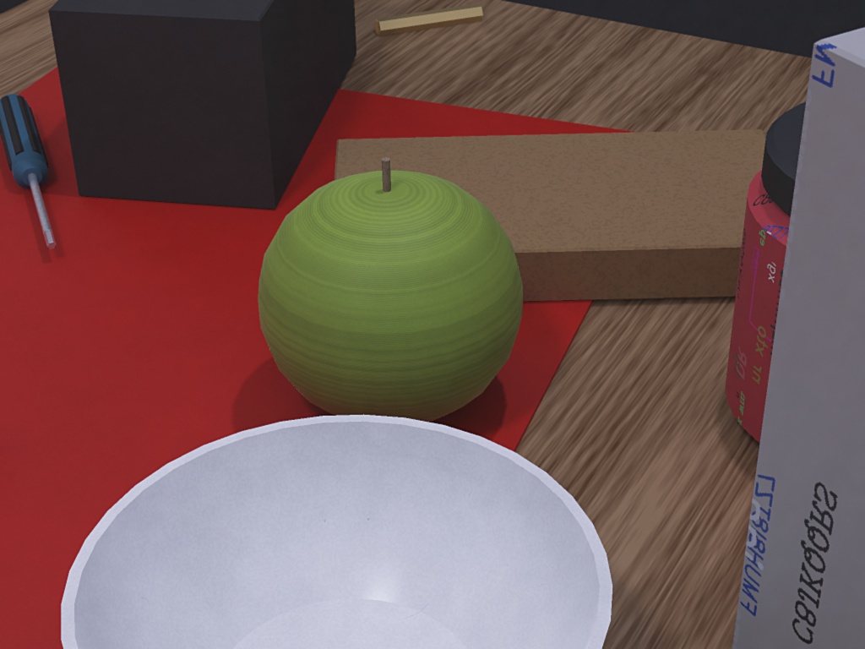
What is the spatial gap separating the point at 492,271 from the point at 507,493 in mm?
77

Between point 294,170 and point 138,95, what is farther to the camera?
point 294,170

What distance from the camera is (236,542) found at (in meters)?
0.39

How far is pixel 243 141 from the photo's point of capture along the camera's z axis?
1.871 ft

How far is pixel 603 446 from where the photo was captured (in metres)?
0.46

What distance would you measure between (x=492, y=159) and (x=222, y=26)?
0.372 feet

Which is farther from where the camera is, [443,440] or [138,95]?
[138,95]

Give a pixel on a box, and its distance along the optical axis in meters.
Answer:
[197, 94], 0.563 meters

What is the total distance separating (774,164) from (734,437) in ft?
0.30

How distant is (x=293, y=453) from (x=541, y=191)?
0.19 metres

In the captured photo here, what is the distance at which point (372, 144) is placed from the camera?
0.58 metres

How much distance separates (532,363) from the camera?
0.49 meters

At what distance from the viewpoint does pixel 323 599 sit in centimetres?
39.6

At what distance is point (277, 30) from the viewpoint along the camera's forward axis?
56.7 centimetres

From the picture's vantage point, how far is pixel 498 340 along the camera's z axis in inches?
17.33

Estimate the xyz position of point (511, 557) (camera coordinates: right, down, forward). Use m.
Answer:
(0.020, 0.060, 0.384)

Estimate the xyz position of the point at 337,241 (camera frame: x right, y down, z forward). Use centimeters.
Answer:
(-2.7, -2.4, 42.7)
